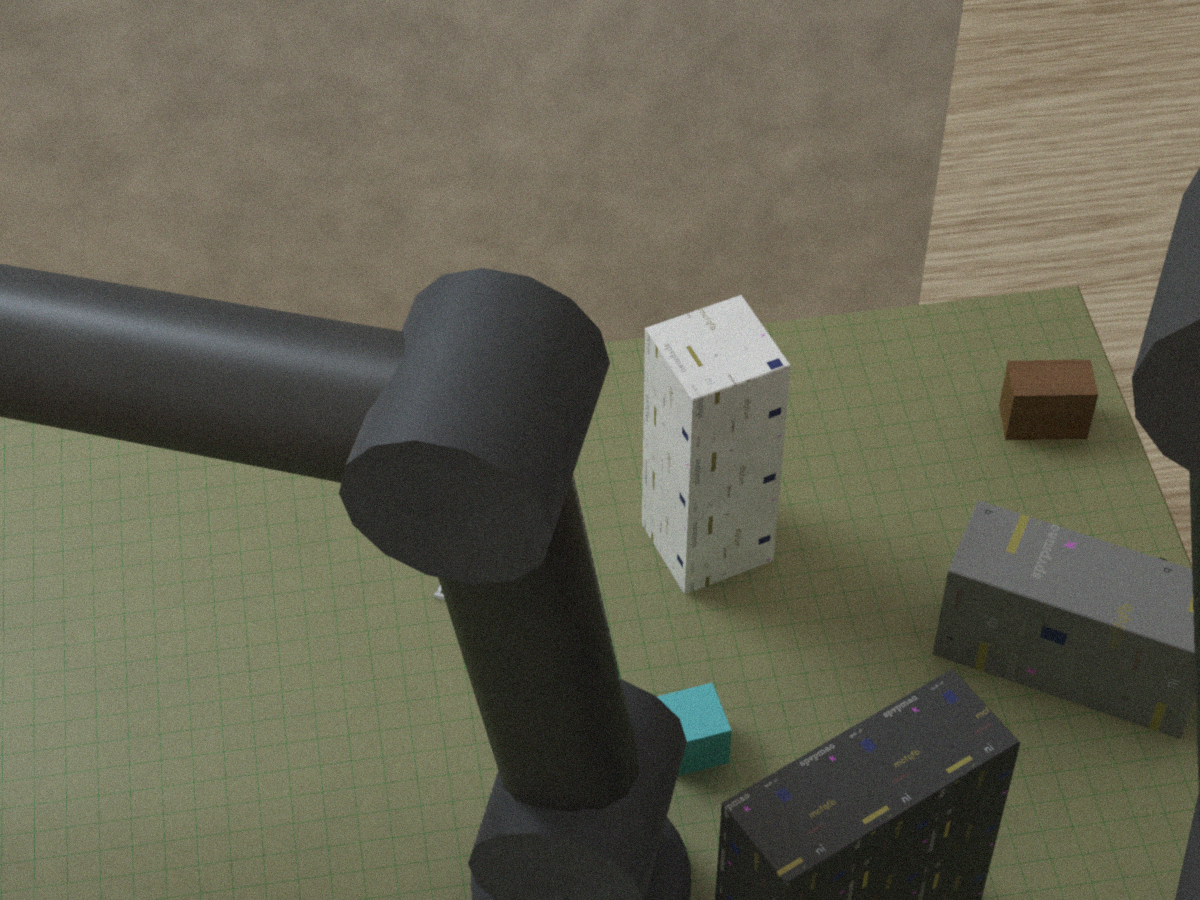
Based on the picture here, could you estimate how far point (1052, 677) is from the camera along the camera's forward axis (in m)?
1.476

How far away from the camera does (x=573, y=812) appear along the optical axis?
1247 mm

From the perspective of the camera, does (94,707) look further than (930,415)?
No

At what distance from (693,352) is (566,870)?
336mm

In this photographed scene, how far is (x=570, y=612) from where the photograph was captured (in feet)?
3.729

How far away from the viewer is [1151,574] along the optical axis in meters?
1.438

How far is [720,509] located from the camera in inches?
58.59

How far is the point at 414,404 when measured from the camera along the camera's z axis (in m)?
1.024

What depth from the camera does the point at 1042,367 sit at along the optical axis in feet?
5.280

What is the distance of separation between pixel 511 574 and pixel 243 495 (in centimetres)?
57.3

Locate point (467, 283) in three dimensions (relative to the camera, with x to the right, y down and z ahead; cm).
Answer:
(-6.1, -7.7, 107.0)

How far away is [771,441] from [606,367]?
378 mm

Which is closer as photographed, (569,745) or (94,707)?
(569,745)

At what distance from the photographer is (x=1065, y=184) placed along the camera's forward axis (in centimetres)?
289.8

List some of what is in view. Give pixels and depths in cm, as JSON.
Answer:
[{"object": "block", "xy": [1048, 399], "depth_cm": 159.6}, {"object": "cube", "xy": [701, 727], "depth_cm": 143.1}]

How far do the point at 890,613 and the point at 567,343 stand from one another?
0.536 metres

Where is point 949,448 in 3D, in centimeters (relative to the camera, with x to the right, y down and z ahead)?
(24.5, -0.1, 162.4)

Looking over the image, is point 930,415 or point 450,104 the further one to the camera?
point 450,104
